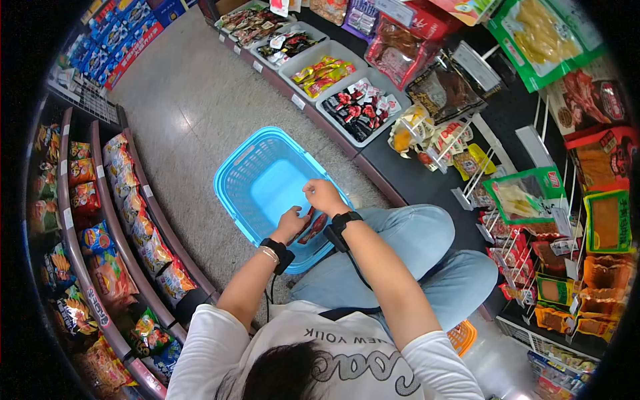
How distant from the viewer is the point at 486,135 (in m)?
0.542

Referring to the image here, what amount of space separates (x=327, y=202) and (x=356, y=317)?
0.863 ft

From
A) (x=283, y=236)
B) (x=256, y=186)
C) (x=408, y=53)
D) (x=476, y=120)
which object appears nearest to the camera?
(x=408, y=53)

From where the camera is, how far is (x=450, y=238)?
0.411 meters

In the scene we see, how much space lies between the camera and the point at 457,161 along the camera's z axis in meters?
0.696

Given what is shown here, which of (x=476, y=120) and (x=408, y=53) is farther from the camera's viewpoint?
(x=476, y=120)

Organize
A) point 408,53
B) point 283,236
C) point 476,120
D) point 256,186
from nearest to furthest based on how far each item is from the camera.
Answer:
point 408,53, point 283,236, point 476,120, point 256,186

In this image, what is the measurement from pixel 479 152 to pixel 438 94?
32.6 cm

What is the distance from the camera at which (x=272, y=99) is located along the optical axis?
92.1 cm

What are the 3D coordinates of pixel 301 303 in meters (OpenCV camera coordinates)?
(-0.074, 0.231, 0.417)

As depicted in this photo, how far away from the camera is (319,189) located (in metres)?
0.466

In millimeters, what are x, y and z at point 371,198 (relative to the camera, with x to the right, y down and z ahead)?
(165, -7, 919)

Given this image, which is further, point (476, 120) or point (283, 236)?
point (476, 120)

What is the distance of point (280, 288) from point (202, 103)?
1093 mm

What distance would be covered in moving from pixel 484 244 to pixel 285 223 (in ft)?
2.768

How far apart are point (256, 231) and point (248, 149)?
282 mm

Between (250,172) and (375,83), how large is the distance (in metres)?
0.637

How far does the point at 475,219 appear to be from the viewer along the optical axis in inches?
30.11

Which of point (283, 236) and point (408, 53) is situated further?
point (283, 236)

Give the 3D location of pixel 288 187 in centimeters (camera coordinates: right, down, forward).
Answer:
(-21.3, -5.8, 93.9)

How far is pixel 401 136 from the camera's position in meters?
0.620

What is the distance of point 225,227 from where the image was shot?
2.808ft

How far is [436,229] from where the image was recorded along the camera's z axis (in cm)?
40.5
